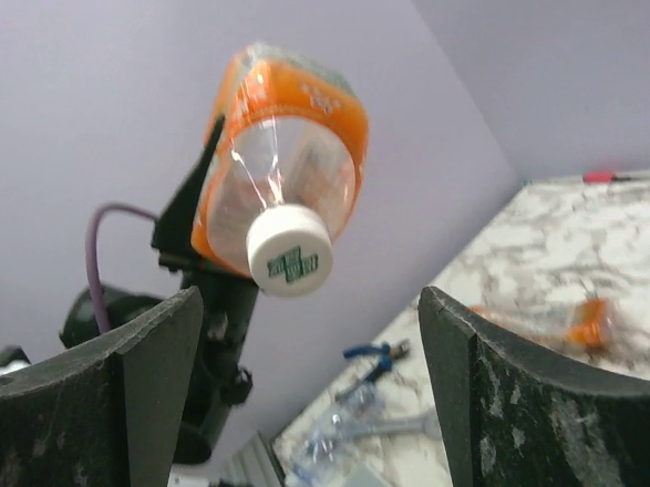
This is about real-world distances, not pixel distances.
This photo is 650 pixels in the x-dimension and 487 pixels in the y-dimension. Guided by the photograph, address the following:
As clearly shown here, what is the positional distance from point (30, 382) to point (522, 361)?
0.090 m

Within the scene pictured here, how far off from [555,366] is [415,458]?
52.0 centimetres

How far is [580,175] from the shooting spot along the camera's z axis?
2.618 feet

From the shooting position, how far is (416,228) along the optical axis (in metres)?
0.858

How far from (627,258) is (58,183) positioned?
2.651ft

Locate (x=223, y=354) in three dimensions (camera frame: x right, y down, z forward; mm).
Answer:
(-73, 80, 311)

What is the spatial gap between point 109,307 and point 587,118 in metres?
0.762

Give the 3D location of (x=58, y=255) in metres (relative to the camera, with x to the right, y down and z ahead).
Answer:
(-0.399, 0.017, 0.644)

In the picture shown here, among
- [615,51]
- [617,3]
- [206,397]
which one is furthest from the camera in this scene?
[615,51]

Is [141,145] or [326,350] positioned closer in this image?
[141,145]

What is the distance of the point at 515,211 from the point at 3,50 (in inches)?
34.51

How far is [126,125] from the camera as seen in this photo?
2.172ft

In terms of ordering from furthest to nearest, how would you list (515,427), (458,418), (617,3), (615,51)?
(615,51) > (617,3) > (458,418) > (515,427)

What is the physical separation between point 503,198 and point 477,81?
0.826 feet

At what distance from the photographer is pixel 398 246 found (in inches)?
33.29

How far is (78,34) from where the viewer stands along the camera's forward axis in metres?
0.630

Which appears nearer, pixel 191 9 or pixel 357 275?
pixel 191 9

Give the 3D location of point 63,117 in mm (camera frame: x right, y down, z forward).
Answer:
(-384, -185, 632)

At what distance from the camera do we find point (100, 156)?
65.3cm

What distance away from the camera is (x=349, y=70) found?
30.82 inches

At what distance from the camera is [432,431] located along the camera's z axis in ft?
1.792

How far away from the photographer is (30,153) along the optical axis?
2.037 ft

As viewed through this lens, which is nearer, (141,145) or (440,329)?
(440,329)
